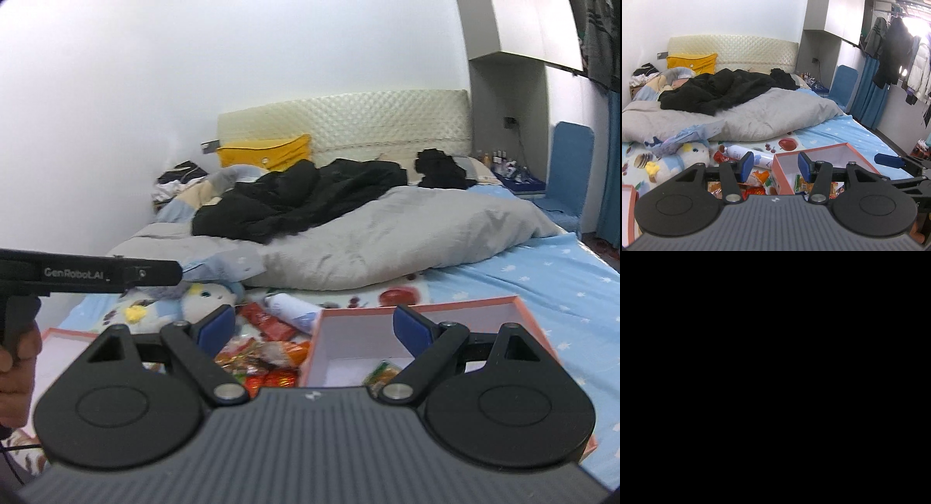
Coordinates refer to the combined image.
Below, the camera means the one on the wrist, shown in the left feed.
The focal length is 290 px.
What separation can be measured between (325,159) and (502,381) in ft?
6.476

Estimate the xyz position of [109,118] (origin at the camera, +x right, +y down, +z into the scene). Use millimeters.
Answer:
(-1282, -766, 1353)

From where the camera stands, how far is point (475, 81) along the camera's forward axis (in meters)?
1.592

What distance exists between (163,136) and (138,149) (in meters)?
0.345

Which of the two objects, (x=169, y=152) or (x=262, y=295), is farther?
(x=169, y=152)

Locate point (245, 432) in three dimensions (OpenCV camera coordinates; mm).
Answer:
(-13, 36, 44)

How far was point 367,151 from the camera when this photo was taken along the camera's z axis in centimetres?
188.5

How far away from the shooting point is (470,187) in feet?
4.330

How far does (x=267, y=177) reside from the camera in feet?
3.604

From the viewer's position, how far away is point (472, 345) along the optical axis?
0.259ft

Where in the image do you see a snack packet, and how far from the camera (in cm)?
(267, 322), 59.1 cm

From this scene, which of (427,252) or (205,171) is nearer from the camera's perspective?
(427,252)

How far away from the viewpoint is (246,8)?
1614 mm

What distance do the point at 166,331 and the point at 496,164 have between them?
226.1 centimetres

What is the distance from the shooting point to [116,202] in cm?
146.8

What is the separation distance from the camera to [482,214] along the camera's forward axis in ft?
2.259

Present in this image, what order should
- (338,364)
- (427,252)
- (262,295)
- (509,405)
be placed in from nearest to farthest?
(509,405)
(338,364)
(427,252)
(262,295)

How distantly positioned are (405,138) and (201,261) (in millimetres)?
1690

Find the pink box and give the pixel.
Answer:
[423,307]
